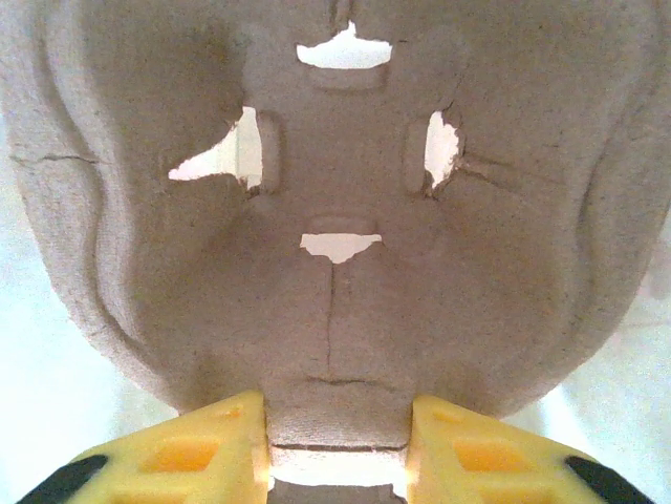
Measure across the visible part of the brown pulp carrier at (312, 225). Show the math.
Physical size ≈ 10.3 cm
Edge pixels: (31, 225), (661, 225)
Apparent size = 661 − 31 = 630 px
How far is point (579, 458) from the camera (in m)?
0.063
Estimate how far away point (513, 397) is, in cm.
8.4
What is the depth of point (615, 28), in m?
0.060
